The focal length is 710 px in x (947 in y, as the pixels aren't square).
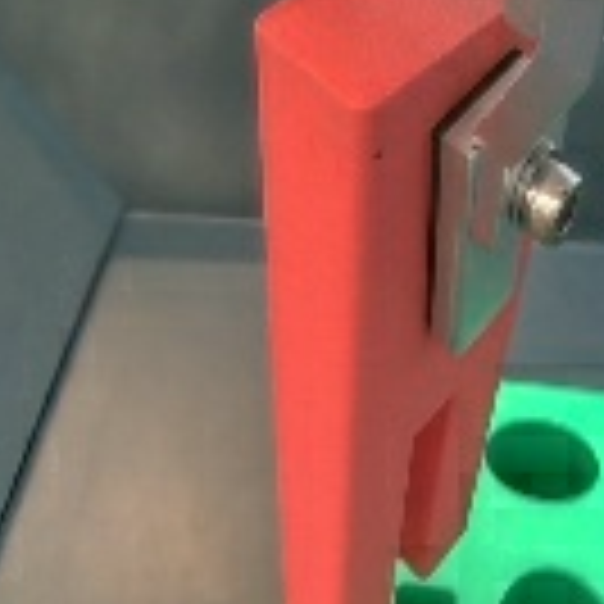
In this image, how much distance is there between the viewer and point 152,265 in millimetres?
511

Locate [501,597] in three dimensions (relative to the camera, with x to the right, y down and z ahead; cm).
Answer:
(8.7, 9.7, 29.6)

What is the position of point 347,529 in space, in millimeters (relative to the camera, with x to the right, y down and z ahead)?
(11, 39, 160)

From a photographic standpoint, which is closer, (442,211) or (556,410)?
(442,211)

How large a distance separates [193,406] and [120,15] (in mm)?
202

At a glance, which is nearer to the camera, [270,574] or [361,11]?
[361,11]

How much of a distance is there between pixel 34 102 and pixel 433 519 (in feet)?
1.38

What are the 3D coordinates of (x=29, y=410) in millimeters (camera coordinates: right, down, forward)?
(-160, 49, 433)

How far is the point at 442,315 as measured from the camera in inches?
5.33

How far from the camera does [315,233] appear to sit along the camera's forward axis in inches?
4.67

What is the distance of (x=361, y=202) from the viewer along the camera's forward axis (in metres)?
0.11

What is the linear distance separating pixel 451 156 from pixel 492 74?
0.01 metres

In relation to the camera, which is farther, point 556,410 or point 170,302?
point 170,302

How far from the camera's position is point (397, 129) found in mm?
105

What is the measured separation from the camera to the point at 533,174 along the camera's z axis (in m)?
0.12

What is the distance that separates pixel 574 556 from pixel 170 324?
28.1 centimetres

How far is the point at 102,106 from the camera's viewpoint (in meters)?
0.52

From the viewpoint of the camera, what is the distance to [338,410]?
0.14 m

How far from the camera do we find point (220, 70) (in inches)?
19.38

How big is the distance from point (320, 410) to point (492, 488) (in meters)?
0.21

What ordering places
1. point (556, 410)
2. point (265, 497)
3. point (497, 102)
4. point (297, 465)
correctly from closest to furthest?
point (497, 102), point (297, 465), point (556, 410), point (265, 497)

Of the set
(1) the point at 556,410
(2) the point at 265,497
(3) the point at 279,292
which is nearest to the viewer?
(3) the point at 279,292

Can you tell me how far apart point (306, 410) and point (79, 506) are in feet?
0.95
